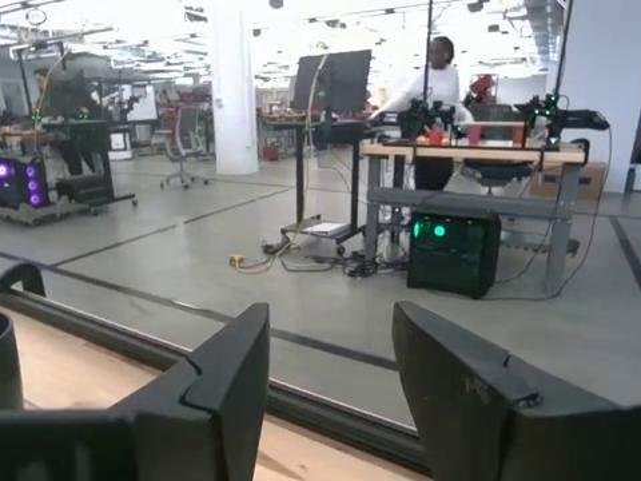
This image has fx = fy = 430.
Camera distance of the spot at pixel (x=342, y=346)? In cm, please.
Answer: 210.3
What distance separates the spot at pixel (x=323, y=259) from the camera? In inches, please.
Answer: 127.2
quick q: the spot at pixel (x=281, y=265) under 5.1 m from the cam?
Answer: Yes.
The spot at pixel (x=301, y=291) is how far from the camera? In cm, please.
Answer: 273.2
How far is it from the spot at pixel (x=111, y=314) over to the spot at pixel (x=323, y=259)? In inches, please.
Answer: 59.2
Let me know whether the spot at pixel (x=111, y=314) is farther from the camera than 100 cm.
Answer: Yes.
